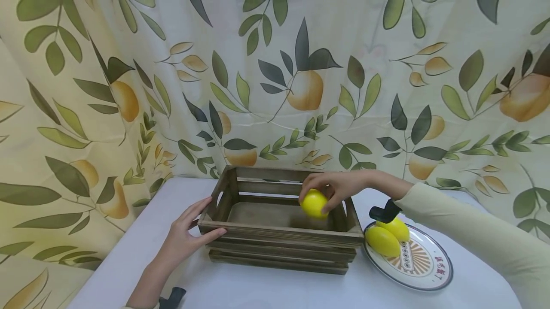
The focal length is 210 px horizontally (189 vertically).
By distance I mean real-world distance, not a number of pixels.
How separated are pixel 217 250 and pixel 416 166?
619mm

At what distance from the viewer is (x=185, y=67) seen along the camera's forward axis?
0.518m

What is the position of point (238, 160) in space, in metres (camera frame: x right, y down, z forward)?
(-0.088, 0.021, 0.666)

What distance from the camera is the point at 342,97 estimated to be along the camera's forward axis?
523 mm

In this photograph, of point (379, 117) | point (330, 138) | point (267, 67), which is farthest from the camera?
point (330, 138)

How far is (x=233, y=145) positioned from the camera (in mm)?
641

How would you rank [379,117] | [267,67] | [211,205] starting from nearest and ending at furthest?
[211,205]
[267,67]
[379,117]

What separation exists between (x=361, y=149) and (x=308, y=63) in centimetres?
31.0

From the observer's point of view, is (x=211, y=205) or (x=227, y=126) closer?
(x=211, y=205)

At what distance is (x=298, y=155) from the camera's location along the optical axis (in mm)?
649

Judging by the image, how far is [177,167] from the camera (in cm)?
71.8

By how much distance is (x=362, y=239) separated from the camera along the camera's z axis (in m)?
0.354

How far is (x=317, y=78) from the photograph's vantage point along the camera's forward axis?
20.24 inches

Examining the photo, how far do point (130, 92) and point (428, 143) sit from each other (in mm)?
818

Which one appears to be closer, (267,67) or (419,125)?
(267,67)

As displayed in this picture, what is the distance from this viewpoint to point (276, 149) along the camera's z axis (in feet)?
2.055

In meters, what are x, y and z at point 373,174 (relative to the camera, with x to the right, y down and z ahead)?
(0.189, 0.038, 0.364)

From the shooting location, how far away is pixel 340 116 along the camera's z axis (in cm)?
55.2

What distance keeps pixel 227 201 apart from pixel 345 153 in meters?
0.380

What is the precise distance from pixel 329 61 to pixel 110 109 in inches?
19.53

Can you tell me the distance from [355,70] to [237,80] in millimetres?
280

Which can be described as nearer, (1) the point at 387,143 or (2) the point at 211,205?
(2) the point at 211,205

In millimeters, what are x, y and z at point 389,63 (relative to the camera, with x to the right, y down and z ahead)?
(278, -229, 463)
